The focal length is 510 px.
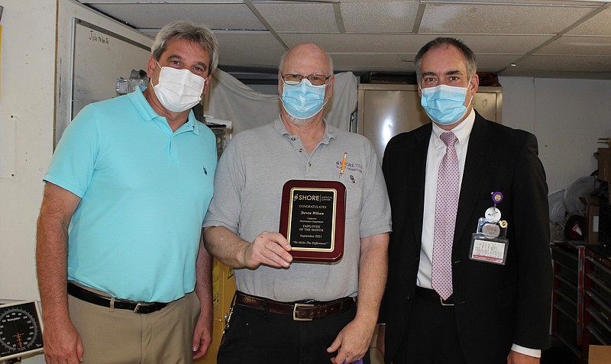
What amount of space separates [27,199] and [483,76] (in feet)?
14.2

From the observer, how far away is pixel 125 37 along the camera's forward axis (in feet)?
11.0

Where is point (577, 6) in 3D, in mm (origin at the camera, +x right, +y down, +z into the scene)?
(1494, -964, 2775)

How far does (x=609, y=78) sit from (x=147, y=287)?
17.6ft

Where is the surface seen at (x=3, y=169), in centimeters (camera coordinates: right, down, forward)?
(-159, -6, 266)

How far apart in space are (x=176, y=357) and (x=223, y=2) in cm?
191

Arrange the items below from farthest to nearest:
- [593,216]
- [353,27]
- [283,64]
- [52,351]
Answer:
[593,216], [353,27], [283,64], [52,351]

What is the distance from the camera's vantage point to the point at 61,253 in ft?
6.07

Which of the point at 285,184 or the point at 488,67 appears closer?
the point at 285,184

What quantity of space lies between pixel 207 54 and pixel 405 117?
3.36 m

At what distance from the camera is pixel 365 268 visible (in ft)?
6.71

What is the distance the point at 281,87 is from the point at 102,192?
2.74 feet

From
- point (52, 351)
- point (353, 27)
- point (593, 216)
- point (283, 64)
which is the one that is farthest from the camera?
point (593, 216)

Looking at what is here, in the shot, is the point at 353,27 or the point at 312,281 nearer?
the point at 312,281

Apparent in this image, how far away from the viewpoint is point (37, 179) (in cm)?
268

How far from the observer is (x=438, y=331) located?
211 cm

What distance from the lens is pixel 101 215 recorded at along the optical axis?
1923 millimetres

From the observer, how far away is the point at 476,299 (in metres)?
2.07

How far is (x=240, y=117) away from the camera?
5.31 meters

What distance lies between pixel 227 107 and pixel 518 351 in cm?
384

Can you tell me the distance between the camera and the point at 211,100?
198 inches

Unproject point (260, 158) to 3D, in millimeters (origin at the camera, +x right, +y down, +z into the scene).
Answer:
(-181, -96, 2047)
